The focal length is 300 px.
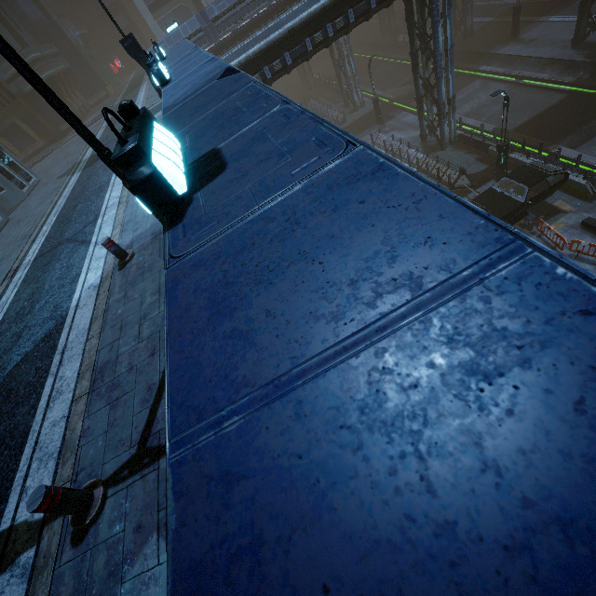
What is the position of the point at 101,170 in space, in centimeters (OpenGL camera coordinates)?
(-915, 591, -1384)

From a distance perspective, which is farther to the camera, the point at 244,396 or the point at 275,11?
the point at 275,11

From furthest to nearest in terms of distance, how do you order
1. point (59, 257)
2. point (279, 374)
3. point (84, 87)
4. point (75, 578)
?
point (84, 87) > point (59, 257) > point (75, 578) > point (279, 374)

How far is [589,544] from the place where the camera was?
471 millimetres

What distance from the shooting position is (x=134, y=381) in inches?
167

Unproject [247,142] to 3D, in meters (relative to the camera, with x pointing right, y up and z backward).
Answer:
(-0.37, 1.12, -2.16)

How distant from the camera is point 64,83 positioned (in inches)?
1323

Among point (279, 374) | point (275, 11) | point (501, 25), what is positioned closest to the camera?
point (279, 374)

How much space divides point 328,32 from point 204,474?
849 inches

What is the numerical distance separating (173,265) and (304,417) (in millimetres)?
1124

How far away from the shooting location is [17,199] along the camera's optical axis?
18.2 m

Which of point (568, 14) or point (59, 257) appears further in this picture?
point (568, 14)

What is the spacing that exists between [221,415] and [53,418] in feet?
17.2

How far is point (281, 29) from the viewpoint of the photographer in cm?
1566

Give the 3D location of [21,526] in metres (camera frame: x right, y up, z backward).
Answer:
(-3.30, -2.74, -3.57)

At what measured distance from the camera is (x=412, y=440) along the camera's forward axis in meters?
0.65

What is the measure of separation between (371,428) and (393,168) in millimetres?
1044

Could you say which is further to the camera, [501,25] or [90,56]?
[90,56]

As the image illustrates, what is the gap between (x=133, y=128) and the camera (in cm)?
199

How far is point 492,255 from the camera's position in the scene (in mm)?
831

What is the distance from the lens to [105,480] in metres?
3.44

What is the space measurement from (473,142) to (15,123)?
44430 millimetres

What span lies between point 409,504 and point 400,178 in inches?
43.0
